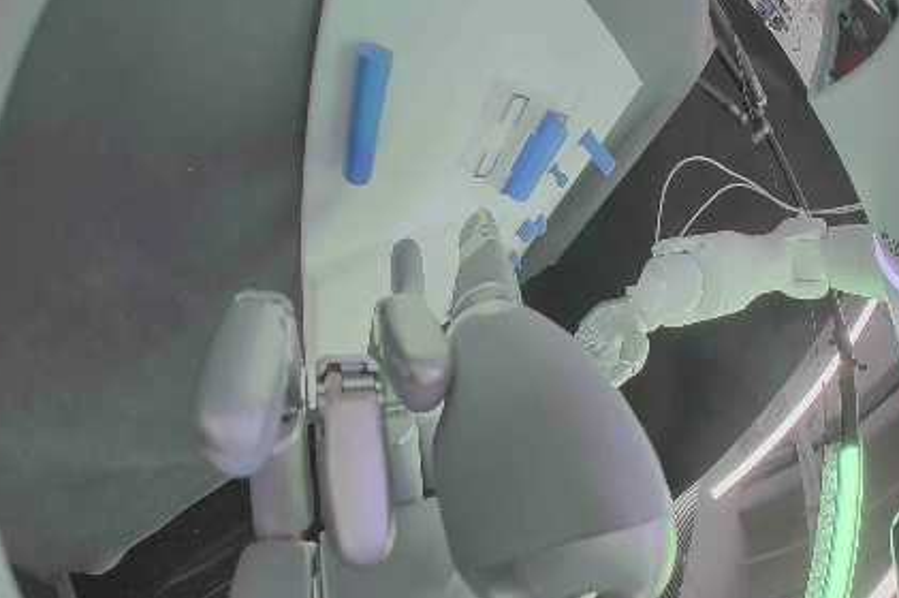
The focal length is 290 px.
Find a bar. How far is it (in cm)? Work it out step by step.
Position in the image: (368, 112)
Opposite edges: (361, 185), (374, 45)
Span in the image = √((374 − 361)² + (185 − 45)²) = 141 px
Physical span ≈ 5.0 cm
Depth = focal length × physical span ÷ span in the image = 290 × 5.0 ÷ 141 = 10.3 cm
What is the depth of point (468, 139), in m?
0.177
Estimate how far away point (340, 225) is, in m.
0.155
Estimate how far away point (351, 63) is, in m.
0.090
